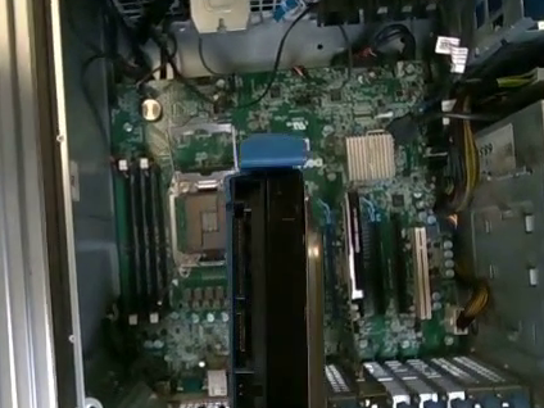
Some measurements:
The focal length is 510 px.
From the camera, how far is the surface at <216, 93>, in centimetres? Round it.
It's 50cm away.
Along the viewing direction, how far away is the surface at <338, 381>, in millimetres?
Maybe 419mm.
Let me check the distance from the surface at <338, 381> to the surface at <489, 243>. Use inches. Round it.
I get 7in.
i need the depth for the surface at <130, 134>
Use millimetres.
It's roughly 494mm from the lens.
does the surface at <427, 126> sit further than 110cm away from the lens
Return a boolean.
False
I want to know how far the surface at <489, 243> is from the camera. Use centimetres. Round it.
Depth: 44cm.
